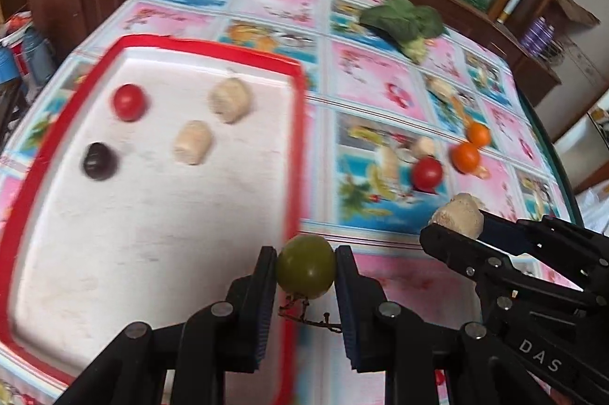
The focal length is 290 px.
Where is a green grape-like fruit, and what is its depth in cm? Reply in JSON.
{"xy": [306, 264], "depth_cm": 10.6}
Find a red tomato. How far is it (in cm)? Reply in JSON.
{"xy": [128, 102], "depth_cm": 19.2}
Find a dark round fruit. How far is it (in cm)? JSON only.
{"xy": [99, 161], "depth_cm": 16.4}
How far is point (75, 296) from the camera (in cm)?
13.0
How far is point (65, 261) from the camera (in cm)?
13.8
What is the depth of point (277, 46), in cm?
32.0
